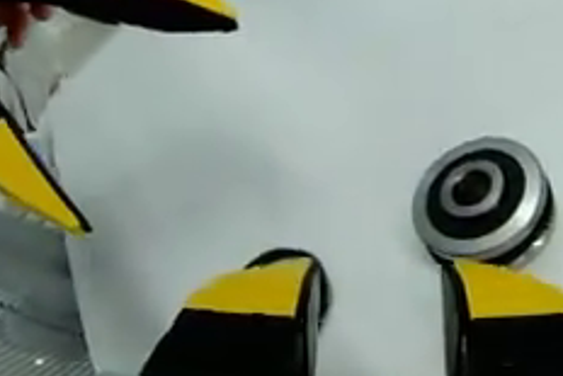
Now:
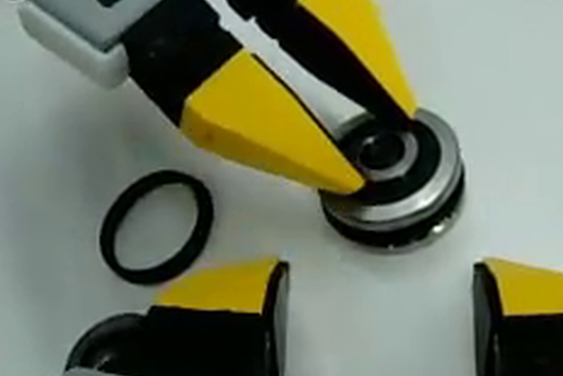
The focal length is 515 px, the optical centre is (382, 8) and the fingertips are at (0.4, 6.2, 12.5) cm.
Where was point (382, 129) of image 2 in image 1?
[466, 165]
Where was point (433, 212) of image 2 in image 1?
[527, 229]
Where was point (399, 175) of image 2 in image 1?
[492, 206]
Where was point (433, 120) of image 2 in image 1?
[503, 145]
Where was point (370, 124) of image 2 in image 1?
[454, 163]
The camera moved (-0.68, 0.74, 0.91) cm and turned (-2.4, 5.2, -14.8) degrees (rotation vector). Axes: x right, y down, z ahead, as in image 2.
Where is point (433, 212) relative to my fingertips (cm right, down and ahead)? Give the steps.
In image 1: (527, 229)
Lens distortion: too large to triangulate
Estimated depth ≈ 13.0 cm
Right of the camera ≈ 1.4 cm
Down from the camera ≈ 5.5 cm
Offset = (right, down, depth) − fingertips = (1.4, 5.5, 13.0) − (0.4, 6.2, 12.5) = (1.0, -0.7, 0.5) cm
Between the fingers? yes
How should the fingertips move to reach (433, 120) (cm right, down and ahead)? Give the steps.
In image 1: (503, 145)
Lens distortion: too large to triangulate
Estimated depth ≈ 14.6 cm
Right of the camera = (x − centre x) × depth ÷ focal length = (433 − 382) × 14.6 ÷ 515 = 1.4 cm
Down from the camera = (y − centre y) × depth ÷ focal length = (120 − 8) × 14.6 ÷ 515 = 3.2 cm
Offset = (right, down, depth) − fingertips = (1.4, 3.2, 14.6) − (0.4, 6.2, 12.5) = (1.0, -3.0, 2.1) cm
Between the fingers? no
